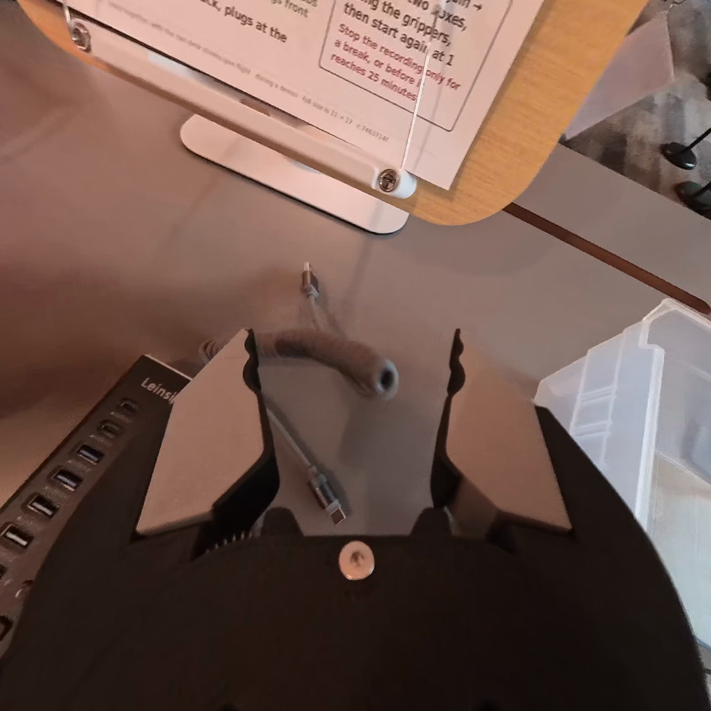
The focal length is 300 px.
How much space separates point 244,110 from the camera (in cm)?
16.9

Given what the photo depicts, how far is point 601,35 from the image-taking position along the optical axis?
0.456 ft

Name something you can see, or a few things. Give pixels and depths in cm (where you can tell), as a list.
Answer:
- clear plastic box (634, 423)
- coiled cable (327, 354)
- hub (73, 473): 15.0 cm
- printed sheet (346, 77): 16.4 cm

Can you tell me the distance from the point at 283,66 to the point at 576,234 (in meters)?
0.329

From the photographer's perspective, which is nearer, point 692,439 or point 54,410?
point 54,410

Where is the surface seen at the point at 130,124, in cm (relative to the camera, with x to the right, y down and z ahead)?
(-20.5, -21.0, 27.2)

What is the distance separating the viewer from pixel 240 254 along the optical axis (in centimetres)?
24.3

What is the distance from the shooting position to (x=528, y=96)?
155mm

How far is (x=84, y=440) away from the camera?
0.156 m

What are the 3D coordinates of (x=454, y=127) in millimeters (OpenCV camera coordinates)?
(55, -127, 166)

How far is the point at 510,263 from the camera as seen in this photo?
0.968 ft

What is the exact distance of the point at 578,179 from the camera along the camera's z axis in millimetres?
368

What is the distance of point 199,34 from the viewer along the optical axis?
0.167m

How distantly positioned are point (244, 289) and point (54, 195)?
0.542ft

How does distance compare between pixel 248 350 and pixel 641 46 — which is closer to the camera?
pixel 248 350

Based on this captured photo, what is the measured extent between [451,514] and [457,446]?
16 mm

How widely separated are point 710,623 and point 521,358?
0.208 m

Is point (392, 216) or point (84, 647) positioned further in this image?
point (392, 216)
